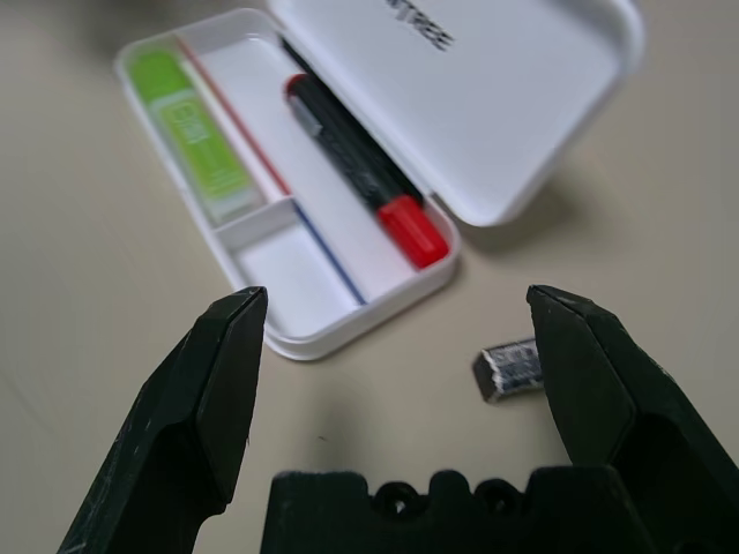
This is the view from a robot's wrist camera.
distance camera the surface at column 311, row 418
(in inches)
6.2 in.
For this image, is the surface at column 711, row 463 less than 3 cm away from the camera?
Nope.
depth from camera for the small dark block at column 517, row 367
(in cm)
The camera is 15.8 cm from the small dark block at column 517, row 367.
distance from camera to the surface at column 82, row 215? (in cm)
It's roughly 19.5 cm from the lens.
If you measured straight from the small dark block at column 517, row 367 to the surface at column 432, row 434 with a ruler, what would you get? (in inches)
1.5 in or so.
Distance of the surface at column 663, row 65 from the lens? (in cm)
Estimated at 26.0 cm.
